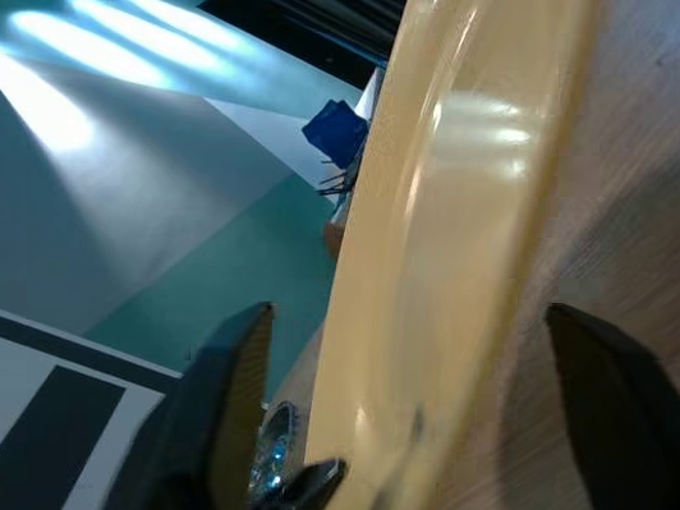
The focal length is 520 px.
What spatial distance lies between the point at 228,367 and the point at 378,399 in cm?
12.0

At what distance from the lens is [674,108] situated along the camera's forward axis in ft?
0.639

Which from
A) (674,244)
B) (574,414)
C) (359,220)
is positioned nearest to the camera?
(574,414)

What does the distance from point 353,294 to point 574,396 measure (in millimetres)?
141

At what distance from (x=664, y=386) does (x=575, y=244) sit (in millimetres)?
148

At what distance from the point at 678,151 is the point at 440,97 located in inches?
3.49

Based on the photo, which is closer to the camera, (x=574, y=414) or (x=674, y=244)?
(x=574, y=414)

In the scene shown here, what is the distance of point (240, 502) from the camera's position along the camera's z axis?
8.4cm

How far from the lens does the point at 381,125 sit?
0.744 ft

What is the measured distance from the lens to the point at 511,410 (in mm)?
212

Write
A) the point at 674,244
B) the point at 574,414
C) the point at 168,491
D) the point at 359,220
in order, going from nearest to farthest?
the point at 168,491 < the point at 574,414 < the point at 674,244 < the point at 359,220

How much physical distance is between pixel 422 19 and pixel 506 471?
182 mm

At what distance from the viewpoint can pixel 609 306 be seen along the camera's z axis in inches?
7.24

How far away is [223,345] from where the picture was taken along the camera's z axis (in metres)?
0.087

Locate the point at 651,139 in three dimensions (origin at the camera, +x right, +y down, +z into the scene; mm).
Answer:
(122, -45, 200)

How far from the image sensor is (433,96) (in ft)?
0.669

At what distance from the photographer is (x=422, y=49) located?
20.9 centimetres

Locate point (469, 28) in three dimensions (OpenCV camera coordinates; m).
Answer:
(0.048, -0.083, 0.189)

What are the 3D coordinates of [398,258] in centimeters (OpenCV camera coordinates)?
(2.3, 0.1, 20.7)

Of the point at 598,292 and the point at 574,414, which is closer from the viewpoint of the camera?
the point at 574,414

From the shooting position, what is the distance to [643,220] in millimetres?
185

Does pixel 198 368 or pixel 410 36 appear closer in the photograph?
pixel 198 368

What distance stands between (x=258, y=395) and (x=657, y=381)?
2.56 inches
